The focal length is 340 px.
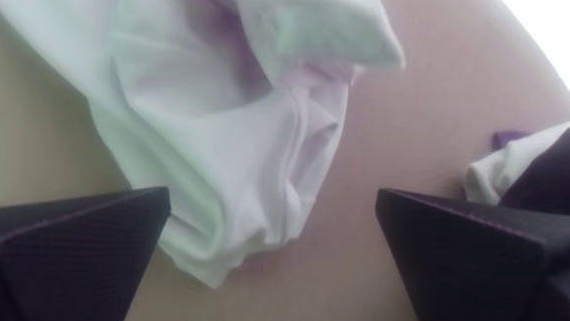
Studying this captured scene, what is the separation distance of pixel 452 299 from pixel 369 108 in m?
0.177

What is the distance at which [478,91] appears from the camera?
9.74 inches

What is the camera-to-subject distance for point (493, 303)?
56 millimetres

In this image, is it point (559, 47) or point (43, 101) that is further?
point (559, 47)

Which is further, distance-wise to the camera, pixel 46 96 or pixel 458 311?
pixel 46 96

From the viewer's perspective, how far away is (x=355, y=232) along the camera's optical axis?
0.743 feet

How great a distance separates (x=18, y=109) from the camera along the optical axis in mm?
193

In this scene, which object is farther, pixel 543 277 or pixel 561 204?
pixel 561 204

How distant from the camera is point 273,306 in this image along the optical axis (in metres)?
0.216

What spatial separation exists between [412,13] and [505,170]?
0.467 ft

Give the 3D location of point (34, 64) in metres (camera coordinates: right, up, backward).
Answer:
(-0.187, 0.064, -0.196)

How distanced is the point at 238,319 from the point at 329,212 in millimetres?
95

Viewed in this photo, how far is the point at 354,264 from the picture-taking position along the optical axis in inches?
8.87

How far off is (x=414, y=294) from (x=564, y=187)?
15.1cm

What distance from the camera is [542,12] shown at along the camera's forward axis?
0.270 metres

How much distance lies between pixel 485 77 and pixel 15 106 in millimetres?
378

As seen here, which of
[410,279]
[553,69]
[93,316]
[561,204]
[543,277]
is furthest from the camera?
[553,69]

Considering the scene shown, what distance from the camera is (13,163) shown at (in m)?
0.191

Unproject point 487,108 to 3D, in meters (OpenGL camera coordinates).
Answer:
(0.170, 0.038, -0.248)

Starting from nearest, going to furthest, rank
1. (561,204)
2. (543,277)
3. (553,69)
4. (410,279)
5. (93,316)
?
(543,277), (93,316), (410,279), (561,204), (553,69)

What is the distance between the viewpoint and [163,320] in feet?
0.670

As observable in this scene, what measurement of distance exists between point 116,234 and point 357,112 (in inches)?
7.37

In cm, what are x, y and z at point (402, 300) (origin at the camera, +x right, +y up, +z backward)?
(8.7, -10.7, -23.0)
